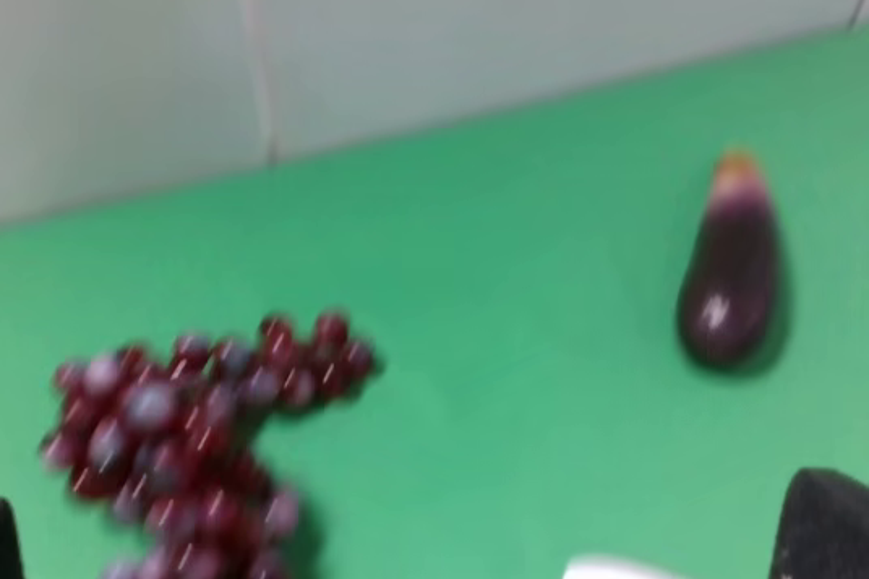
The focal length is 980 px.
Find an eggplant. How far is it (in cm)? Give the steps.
Pixel: (727, 268)
Opposite edges: (693, 251), (780, 275)
Size in the image = sqrt((780 - 693)**2 + (275 - 251)**2) = 90 px
Real size ~ 3.5 cm
Distance from the camera = focal length * real size / size in the image = 980 * 3.5 / 90 = 38.1 cm
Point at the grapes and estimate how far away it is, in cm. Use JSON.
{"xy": [180, 474], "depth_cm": 32.5}
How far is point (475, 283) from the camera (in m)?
0.45
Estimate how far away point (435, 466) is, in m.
0.37
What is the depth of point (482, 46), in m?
0.52
